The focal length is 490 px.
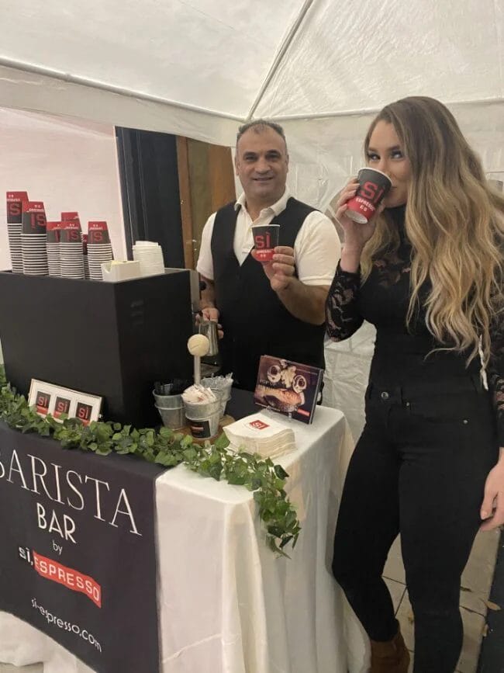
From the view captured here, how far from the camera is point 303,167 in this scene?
2.63 metres

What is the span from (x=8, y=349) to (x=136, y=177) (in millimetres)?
1809

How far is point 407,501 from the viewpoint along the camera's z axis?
116cm

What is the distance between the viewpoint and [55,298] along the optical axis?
1.29 metres

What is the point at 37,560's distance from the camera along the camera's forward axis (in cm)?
138

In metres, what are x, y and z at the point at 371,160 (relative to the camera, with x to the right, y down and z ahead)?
(0.29, -0.42, 1.18)

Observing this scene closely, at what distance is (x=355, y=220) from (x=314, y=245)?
23.6 inches

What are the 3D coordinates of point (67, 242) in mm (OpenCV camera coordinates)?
(-473, -241, 1259)

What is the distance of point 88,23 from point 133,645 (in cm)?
188

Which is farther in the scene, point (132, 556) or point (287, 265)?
point (287, 265)

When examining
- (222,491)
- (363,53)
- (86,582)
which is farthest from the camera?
(363,53)

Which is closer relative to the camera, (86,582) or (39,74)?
(86,582)

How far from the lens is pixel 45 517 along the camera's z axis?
4.33 feet

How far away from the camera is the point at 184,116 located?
2.30 m

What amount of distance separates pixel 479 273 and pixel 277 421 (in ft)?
2.02

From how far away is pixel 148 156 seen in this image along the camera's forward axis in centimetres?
301

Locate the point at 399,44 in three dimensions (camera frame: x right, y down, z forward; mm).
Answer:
(617, -1218, 2047)

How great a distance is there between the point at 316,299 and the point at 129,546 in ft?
3.04

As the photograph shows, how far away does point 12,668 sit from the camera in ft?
5.37

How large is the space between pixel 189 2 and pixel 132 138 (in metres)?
1.31

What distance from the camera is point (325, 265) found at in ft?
5.57

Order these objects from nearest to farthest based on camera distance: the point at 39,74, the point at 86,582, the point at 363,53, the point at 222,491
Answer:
the point at 222,491, the point at 86,582, the point at 39,74, the point at 363,53

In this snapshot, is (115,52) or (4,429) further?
(115,52)
